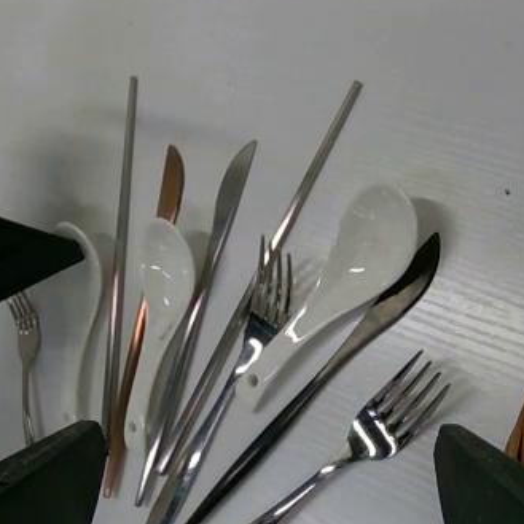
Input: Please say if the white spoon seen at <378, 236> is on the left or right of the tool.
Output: Right
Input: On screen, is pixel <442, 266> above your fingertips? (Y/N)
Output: Y
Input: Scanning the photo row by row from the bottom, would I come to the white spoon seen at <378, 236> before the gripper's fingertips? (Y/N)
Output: N
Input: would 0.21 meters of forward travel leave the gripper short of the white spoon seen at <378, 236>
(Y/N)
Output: N
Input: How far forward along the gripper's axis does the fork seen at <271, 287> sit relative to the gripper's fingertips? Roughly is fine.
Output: 0.15 meters
